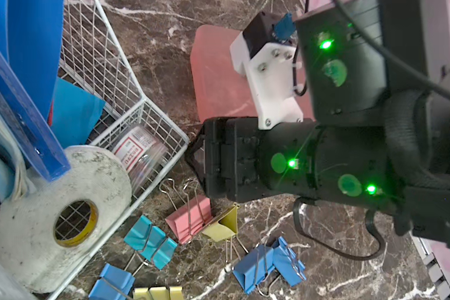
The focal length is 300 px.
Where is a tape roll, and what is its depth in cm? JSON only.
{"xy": [51, 225], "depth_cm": 22.8}
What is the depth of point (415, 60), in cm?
13.0
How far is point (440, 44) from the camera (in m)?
0.13
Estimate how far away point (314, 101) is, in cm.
16.3
